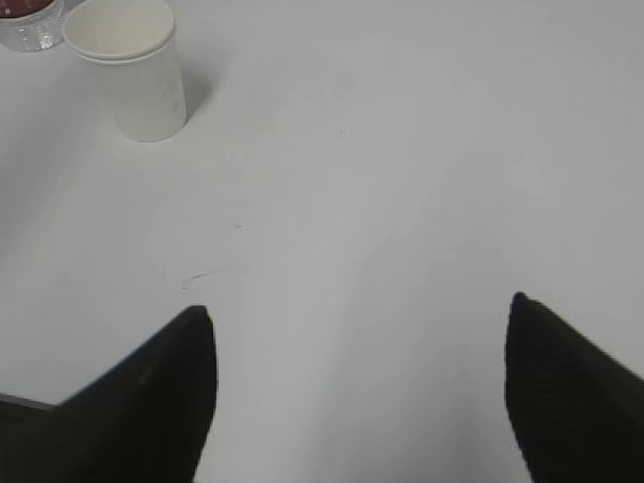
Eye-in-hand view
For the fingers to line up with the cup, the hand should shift 17.1 cm to the left.
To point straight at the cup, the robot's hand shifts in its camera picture up.
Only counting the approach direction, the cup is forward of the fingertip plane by 34.0 cm.
